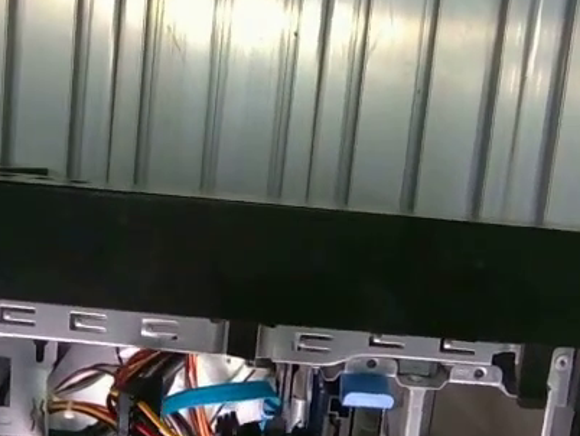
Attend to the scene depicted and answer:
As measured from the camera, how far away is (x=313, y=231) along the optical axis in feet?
0.56

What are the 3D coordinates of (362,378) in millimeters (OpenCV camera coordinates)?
(24, 53, 190)

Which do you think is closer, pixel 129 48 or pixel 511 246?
pixel 511 246

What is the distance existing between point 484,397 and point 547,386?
3.89 inches

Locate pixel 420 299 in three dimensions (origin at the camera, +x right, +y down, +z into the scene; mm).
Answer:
(39, 25, 175)

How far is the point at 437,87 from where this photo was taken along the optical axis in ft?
1.14

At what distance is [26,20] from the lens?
320mm

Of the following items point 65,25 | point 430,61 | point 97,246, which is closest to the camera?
point 97,246

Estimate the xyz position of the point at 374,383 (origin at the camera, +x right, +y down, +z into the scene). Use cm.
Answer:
(2.8, 5.5, 18.9)

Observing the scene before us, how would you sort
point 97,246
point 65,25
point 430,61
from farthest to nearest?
1. point 430,61
2. point 65,25
3. point 97,246

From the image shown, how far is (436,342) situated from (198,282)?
3.02 inches

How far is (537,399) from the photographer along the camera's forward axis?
18.4 centimetres

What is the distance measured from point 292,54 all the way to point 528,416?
0.23 metres

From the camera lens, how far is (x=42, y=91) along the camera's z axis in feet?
1.06

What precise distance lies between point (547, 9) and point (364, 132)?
128mm

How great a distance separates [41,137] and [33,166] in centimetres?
1.8

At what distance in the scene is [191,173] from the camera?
1.108 feet

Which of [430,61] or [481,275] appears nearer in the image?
[481,275]

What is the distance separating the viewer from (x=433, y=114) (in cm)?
34.8

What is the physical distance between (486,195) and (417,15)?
0.11 metres

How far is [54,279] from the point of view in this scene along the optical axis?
16.5cm

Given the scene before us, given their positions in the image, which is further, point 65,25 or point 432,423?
point 432,423

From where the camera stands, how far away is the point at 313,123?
342 mm
